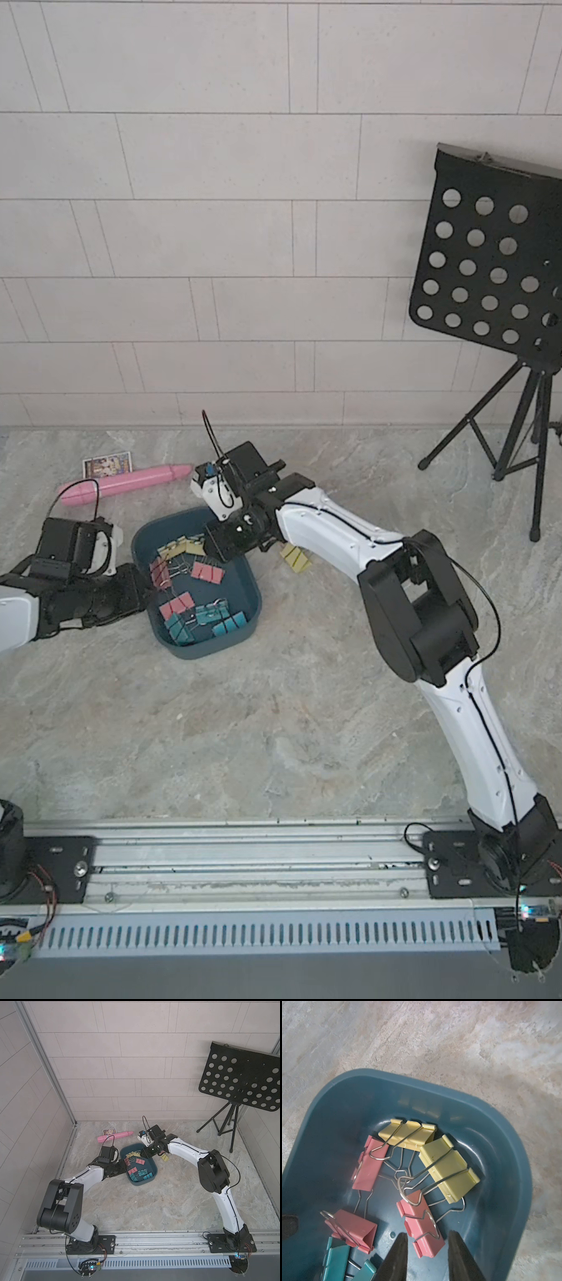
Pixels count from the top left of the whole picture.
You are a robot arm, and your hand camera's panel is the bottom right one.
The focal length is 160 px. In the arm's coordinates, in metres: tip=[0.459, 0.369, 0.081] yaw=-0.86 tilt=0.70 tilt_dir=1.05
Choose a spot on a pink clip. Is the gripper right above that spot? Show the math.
Pink clip: pixel (421, 1231)
Going straight down, the gripper lands at: (444, 1219)
Offset right in the picture ≈ -0.016 m
Offset up in the picture ≈ -0.006 m
Picture right, in the arm's axes = (cos(yaw), sin(yaw)) = (cos(-0.86), sin(-0.86)) = (0.652, -0.758)
Picture up, in the arm's axes = (-sin(yaw), cos(yaw)) = (0.758, 0.652)
Move = offset right * picture right + offset up * picture up = -0.016 * (0.652, -0.758) + (-0.006) * (0.758, 0.652) = (-0.015, 0.008) m
Target = tip + move = (0.459, 0.369) + (-0.015, 0.008) = (0.444, 0.377) m
Length of the move = sqrt((-0.015)^2 + 0.008^2) = 0.017 m
Lined up (within 0.02 m)? 0.017 < 0.02, so yes
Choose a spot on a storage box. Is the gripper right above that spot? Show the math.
Storage box: pixel (326, 1146)
Going straight down, the gripper lands at: (444, 1219)
Offset right in the picture ≈ -0.098 m
Offset up in the picture ≈ 0.061 m
Picture right, in the arm's axes = (cos(yaw), sin(yaw)) = (cos(-0.86), sin(-0.86)) = (0.652, -0.758)
Picture up, in the arm's axes = (-sin(yaw), cos(yaw)) = (0.758, 0.652)
Move = offset right * picture right + offset up * picture up = -0.098 * (0.652, -0.758) + 0.061 * (0.758, 0.652) = (-0.018, 0.114) m
Target = tip + move = (0.459, 0.369) + (-0.018, 0.114) = (0.441, 0.483) m
Length of the move = sqrt((-0.018)^2 + 0.114^2) = 0.115 m
Lined up (within 0.02 m)? 0.115 >= 0.02, so no
